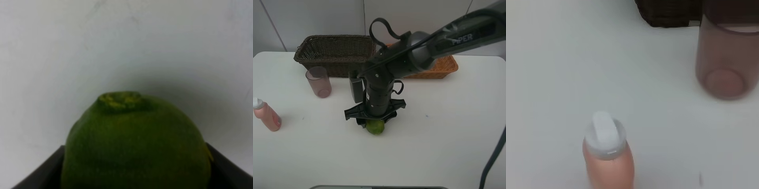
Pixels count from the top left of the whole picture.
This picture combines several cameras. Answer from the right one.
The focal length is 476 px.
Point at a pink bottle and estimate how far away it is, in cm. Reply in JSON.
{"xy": [610, 184], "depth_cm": 32.1}
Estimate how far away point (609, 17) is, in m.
0.55
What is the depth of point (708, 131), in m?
0.45
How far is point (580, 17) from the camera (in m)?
0.56
